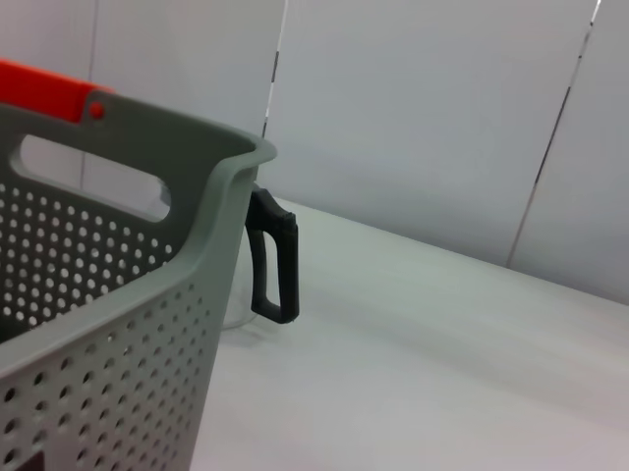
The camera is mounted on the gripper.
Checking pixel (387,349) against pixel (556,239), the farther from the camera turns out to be pixel (556,239).
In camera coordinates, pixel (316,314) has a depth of 570 millimetres.
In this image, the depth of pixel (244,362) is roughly 467 millimetres.
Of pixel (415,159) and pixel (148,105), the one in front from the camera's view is pixel (148,105).
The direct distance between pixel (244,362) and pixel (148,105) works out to 224 millimetres.
